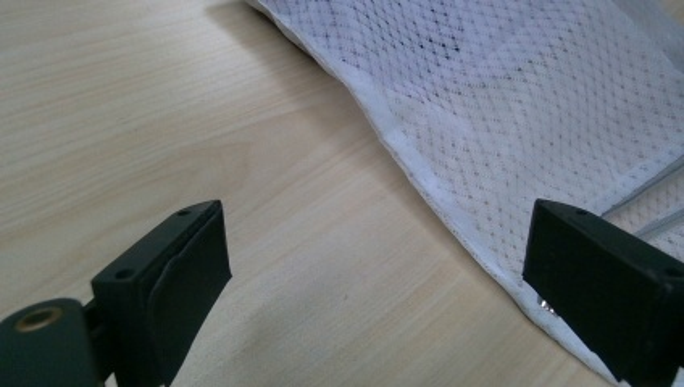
Operator: Which of pixel column 458, row 358 or pixel column 342, row 63 is the shorter distance from the camera? Return JSON.
Robot: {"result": "pixel column 458, row 358"}
Operator: Quick one: depth of pixel column 136, row 155? Measure in centimeters. Return JSON.
Robot: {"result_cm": 17.2}
Operator: Order pixel column 294, row 249 and pixel column 308, row 365 by distance to the camera: which is closest? Return JSON.
Robot: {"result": "pixel column 308, row 365"}
Operator: Answer this for the image: pixel column 263, row 212 closer to the camera than pixel column 505, row 100? Return JSON.
Robot: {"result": true}
Operator: What is the distance between pixel column 505, row 100 and pixel column 458, row 358, measured point to point? Measure in centimeters. Return JSON.
Robot: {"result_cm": 14.3}
Operator: Using depth, how far is pixel column 294, row 249 from pixel column 136, row 155? Measure in centimeters. Return JSON.
Robot: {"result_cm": 9.2}
